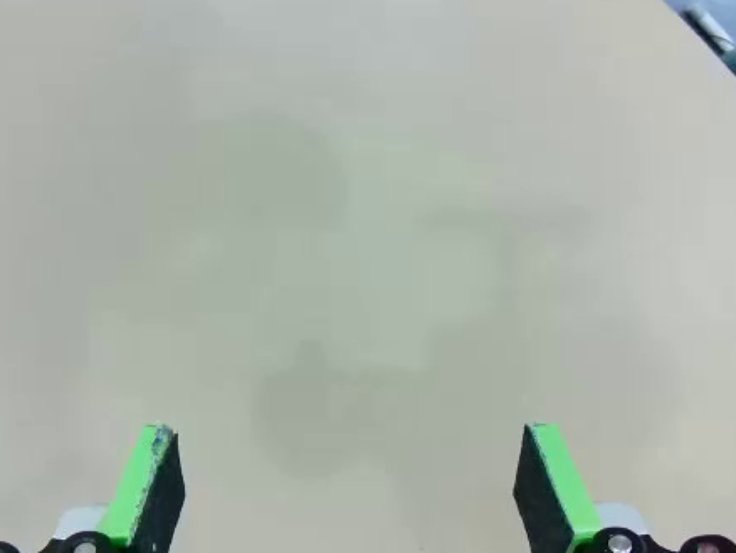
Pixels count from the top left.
In this picture, how far from the camera is point (x=540, y=150)?
12 in.

Quick one: depth of point (x=262, y=207)?
10 in.

What's the camera's distance to point (x=540, y=36)?
12 in.

Which lies at the greater depth: point (x=29, y=249) or point (x=671, y=103)?
Point (x=671, y=103).

More than 5 in between the camera and point (x=377, y=530)? Reply YES or NO.
YES.

